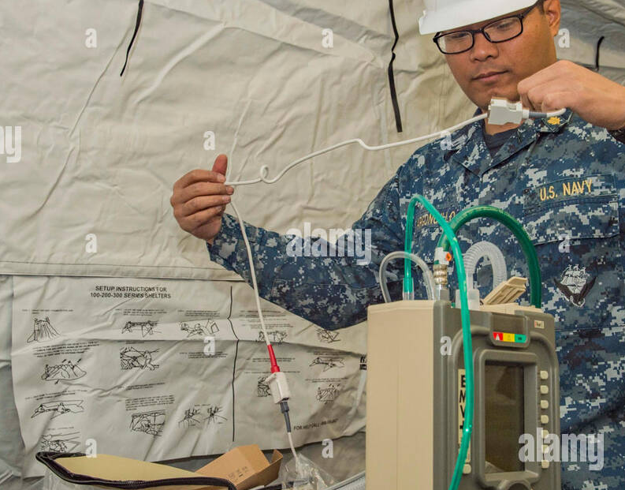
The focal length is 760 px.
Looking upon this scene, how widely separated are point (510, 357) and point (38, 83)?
3.80 ft

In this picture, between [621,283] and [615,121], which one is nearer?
[615,121]

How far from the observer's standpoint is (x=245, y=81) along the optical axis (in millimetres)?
1828

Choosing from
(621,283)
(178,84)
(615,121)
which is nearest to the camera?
(615,121)

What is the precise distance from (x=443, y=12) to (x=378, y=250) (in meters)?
0.50

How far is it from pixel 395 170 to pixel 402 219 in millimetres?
476

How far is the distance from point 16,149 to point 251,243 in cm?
49

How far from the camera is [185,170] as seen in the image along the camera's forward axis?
5.61 ft

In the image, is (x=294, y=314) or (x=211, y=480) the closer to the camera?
(x=211, y=480)

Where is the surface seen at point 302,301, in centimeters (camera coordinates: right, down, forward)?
(-2, 12, 158)

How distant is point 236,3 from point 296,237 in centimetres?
61

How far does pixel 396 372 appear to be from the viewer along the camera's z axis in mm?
717

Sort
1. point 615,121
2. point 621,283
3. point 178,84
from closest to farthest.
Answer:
point 615,121 → point 621,283 → point 178,84

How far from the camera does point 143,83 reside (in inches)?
65.7

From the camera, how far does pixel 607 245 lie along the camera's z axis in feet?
4.31

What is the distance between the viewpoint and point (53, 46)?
5.09 feet

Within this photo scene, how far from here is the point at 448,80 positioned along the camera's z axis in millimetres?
2203

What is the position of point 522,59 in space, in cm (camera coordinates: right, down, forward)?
(40, -35, 143)

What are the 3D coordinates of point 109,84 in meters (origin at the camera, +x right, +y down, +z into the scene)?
(-0.43, -0.34, 1.62)

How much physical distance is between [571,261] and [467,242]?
0.65 ft

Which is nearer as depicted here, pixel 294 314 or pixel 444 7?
pixel 444 7

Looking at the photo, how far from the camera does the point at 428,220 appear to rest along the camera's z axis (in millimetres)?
1518

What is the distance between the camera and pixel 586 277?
51.7 inches
